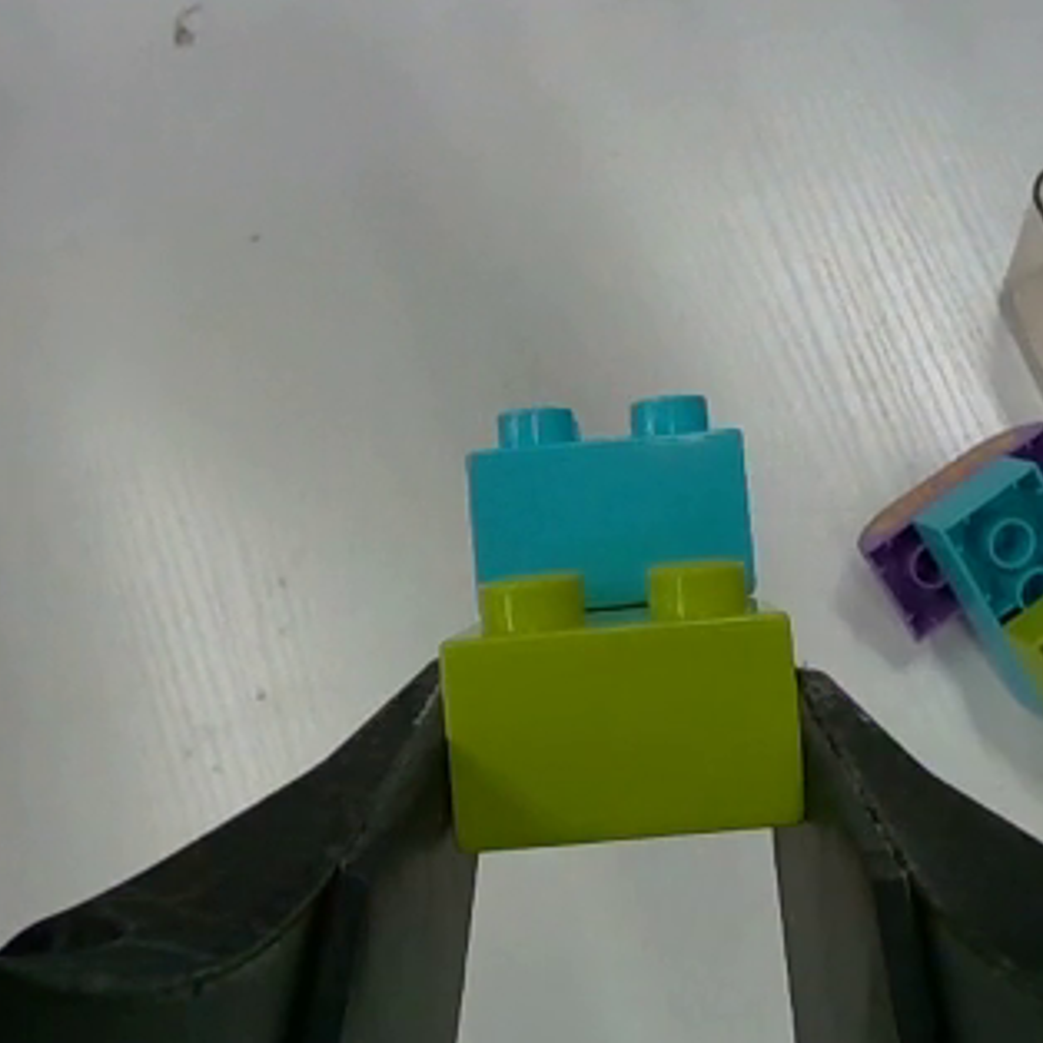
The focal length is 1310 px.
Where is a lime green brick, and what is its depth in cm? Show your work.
Pixel: (626, 722)
Edges: (448, 718), (795, 690)
Span in pixels = sqrt((795 - 448)^2 + (718 - 690)^2) = 348 px
Actual span ≈ 3.1 cm
Depth = focal length * actual span / span in pixels = 1310 * 3.1 / 348 = 11.7 cm
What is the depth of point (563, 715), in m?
0.116
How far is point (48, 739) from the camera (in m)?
0.396
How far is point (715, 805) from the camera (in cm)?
11.6
